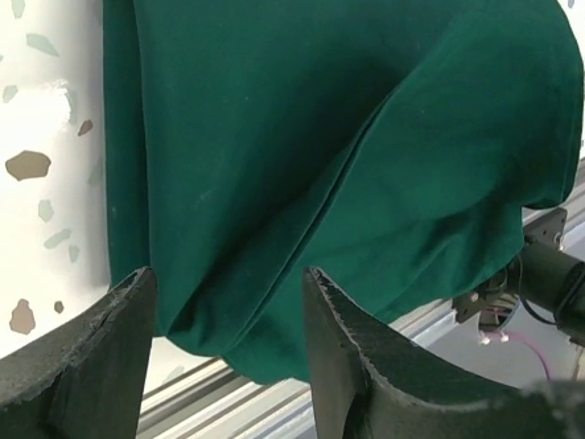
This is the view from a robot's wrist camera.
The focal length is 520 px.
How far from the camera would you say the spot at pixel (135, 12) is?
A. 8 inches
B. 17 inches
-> A
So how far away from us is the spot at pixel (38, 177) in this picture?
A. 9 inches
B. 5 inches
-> A
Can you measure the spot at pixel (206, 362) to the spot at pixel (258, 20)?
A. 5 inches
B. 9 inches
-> B
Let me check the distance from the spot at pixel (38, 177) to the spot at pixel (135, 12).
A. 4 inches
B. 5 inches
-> A
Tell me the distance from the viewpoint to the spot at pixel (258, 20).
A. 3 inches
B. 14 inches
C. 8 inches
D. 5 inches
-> C
